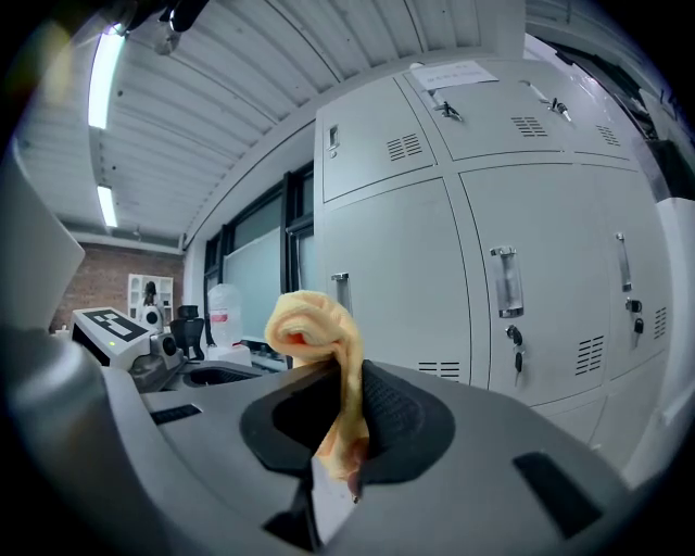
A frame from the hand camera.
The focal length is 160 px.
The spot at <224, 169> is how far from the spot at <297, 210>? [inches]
52.3 in
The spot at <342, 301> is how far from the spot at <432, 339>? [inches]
7.2 in
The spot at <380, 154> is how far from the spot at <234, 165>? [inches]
94.6 in
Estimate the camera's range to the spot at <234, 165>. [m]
1.641 m
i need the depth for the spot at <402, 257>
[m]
0.282 m
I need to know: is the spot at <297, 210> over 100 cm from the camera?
Yes
